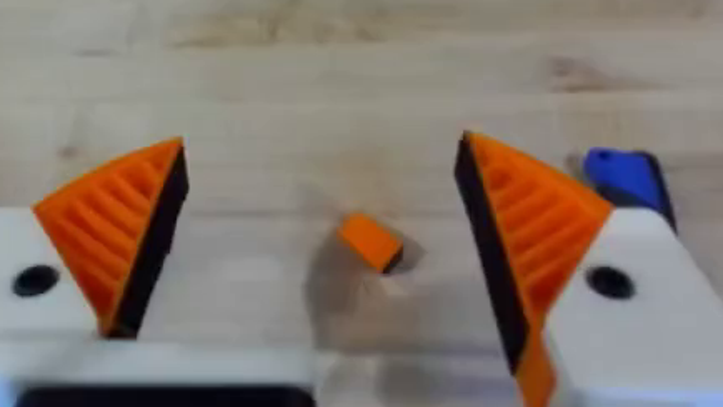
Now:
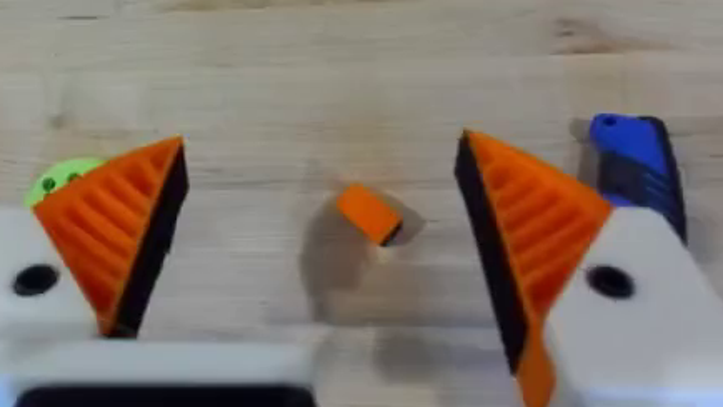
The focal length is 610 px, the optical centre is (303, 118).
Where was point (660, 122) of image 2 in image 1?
[653, 156]
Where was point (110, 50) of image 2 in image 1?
[122, 84]
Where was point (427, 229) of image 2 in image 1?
[427, 259]
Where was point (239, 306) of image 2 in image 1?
[241, 335]
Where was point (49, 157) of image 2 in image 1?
[58, 186]
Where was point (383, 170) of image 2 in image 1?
[385, 202]
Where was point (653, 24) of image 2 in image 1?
[644, 63]
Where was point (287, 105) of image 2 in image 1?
[291, 138]
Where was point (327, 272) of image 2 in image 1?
[329, 302]
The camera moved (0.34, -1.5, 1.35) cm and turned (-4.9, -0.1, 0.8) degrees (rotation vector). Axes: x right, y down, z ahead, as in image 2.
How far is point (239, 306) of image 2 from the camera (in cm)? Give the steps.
Match in image 1: (241, 335)
Lens distortion: small
Without the rotation = (241, 335) rotated by (4.9, 0.1, -0.8) degrees = (246, 279)
Disparity in y = 279 − 306 = -27 px
Pixels from centre = 279 − 118 = 161 px
Depth = (focal length × move down − pixels from centre × move ahead) ÷ disparity = (610 × (-1.5) − 161 × 1.35) ÷ (-27) = (-915 − 217.35) ÷ (-27) = -1132.35 ÷ (-27) = 41.9 cm
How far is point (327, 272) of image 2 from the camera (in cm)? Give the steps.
Match in image 1: (329, 302)
Lens distortion: small
Without the rotation = (329, 302) rotated by (4.9, 0.1, -0.8) degrees = (332, 246)
Disparity in y = 246 − 272 = -26 px
Pixels from centre = 246 − 118 = 128 px
Depth = (focal length × move down − pixels from centre × move ahead) ÷ disparity = (610 × (-1.5) − 128 × 1.35) ÷ (-26) = (-915 − 172.8) ÷ (-26) = -1087.8 ÷ (-26) = 41.8 cm
